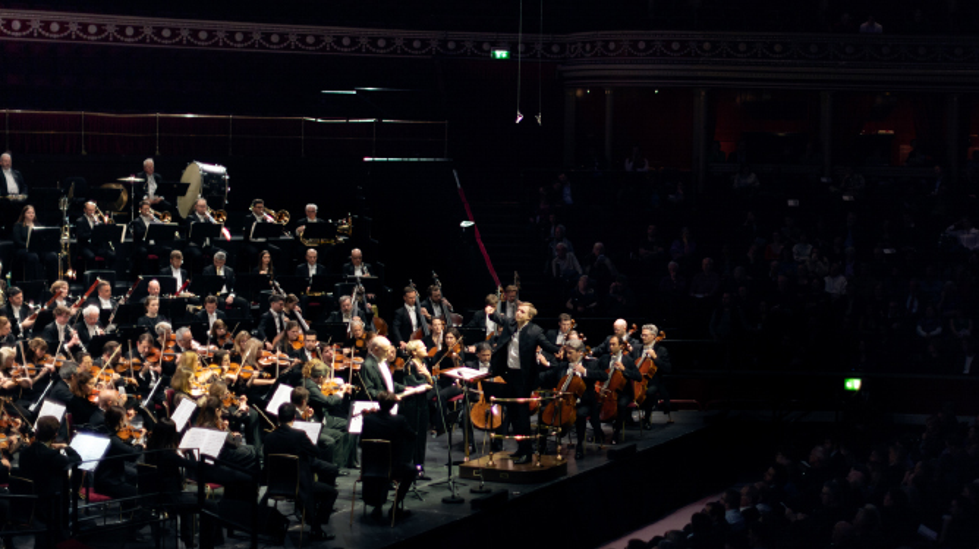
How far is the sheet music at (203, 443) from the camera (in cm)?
1049.2
